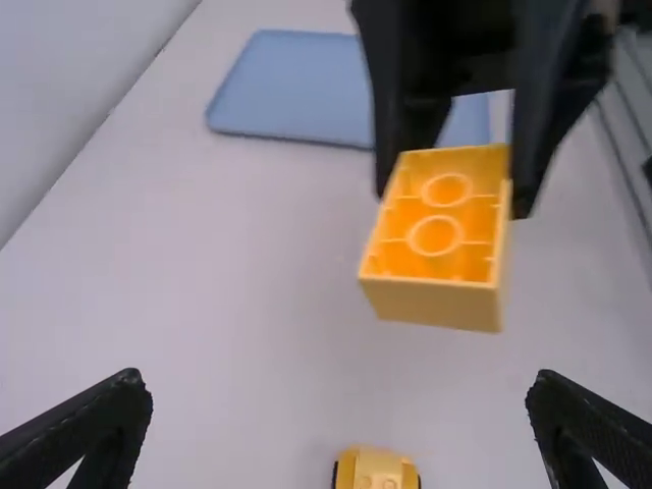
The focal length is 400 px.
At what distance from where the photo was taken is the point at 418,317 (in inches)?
3.85

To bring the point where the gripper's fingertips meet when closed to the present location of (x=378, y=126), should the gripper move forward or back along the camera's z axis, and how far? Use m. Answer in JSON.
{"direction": "forward", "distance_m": 0.021}

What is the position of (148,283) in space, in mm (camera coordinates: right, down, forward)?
(-185, 35, 393)

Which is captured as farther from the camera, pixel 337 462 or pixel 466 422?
pixel 466 422

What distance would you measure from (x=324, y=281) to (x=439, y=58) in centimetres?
27.2

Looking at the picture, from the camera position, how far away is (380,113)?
116 millimetres

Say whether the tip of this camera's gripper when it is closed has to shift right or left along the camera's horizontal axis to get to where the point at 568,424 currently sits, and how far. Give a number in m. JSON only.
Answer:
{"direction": "right", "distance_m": 0.047}

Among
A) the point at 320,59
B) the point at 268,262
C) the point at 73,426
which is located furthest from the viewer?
the point at 320,59

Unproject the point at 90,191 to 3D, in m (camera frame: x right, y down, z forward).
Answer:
(-0.289, -0.068, 0.466)

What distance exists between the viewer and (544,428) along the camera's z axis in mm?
88

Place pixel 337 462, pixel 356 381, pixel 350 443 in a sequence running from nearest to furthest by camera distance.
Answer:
pixel 337 462, pixel 350 443, pixel 356 381

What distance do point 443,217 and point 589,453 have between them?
0.185ft

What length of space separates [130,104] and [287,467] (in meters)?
0.527

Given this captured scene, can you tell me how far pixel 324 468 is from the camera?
299 millimetres

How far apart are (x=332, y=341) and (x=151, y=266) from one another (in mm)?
202

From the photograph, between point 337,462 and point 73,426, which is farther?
point 337,462

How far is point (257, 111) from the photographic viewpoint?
54.9 centimetres

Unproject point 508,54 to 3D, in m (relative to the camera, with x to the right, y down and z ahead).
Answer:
(0.064, -0.071, 0.145)

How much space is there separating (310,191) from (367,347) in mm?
201

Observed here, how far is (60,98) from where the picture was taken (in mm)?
493

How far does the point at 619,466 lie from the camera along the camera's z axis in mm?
66

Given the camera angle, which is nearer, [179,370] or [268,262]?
[179,370]

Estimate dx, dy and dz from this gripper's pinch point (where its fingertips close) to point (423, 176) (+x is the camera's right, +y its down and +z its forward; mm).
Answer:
(25, -55, 19)

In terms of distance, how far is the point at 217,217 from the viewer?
0.443 meters

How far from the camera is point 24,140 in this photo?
45.2 centimetres

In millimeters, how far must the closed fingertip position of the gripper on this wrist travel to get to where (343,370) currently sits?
258

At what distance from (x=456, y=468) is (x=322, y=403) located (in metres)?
0.113
